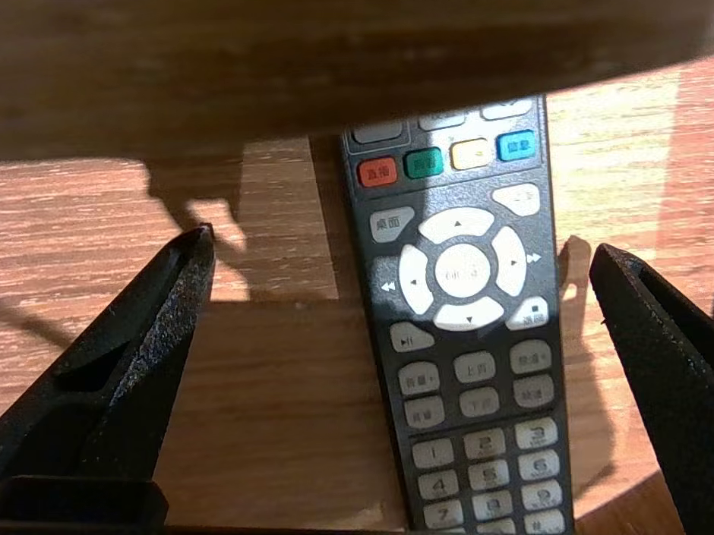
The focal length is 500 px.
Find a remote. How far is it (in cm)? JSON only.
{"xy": [447, 171], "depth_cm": 11.5}
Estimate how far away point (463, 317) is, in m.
0.125
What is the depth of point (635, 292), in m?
0.098
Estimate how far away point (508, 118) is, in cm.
11.3
